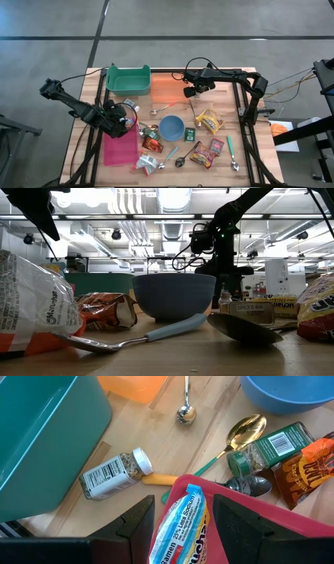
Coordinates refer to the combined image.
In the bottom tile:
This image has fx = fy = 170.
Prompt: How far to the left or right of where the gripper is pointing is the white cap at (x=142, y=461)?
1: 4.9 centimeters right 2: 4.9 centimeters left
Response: 2

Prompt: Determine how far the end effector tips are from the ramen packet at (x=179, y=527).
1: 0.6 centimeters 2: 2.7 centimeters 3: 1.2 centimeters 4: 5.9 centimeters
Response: 4

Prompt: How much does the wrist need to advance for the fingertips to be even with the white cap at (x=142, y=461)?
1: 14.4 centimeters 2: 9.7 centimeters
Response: 1

